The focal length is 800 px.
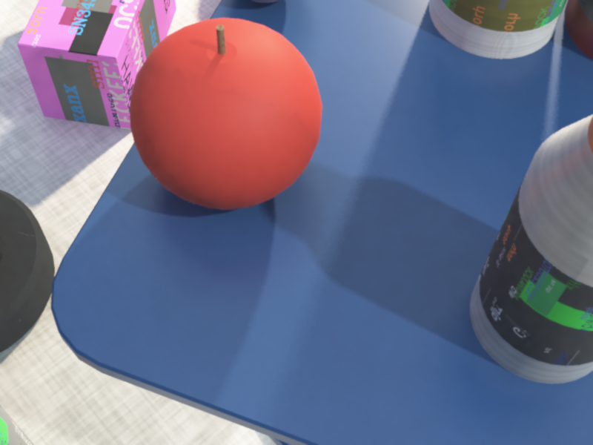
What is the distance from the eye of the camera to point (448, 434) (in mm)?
244

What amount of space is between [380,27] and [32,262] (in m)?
0.27

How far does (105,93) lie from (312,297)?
13.25 inches

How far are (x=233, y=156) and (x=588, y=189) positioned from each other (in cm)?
10.5

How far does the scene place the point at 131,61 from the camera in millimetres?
554

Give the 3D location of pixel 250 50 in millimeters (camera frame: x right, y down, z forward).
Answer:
(-14, -53, 248)

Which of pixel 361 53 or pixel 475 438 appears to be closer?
pixel 475 438

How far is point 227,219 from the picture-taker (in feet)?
0.93

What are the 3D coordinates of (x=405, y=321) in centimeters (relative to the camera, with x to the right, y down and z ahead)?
(3.6, 3.3, 26.4)

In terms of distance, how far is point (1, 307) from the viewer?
46.7 centimetres

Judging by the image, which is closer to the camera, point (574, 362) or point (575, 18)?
point (574, 362)

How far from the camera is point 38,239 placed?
1.619ft

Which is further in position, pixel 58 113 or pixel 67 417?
pixel 58 113

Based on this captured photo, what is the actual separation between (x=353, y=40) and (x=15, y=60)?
37.7 cm

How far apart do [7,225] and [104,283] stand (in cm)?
25.6

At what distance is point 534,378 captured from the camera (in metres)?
0.25

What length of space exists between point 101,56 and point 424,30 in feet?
0.85

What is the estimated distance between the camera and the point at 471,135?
0.31m

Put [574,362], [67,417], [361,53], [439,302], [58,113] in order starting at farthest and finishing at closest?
1. [58,113]
2. [67,417]
3. [361,53]
4. [439,302]
5. [574,362]

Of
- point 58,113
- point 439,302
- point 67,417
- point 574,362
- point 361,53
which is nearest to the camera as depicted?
point 574,362

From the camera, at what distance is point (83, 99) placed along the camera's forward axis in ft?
1.85

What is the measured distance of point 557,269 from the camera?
0.20m

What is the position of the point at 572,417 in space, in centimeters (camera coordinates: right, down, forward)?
(8.6, 6.1, 24.8)
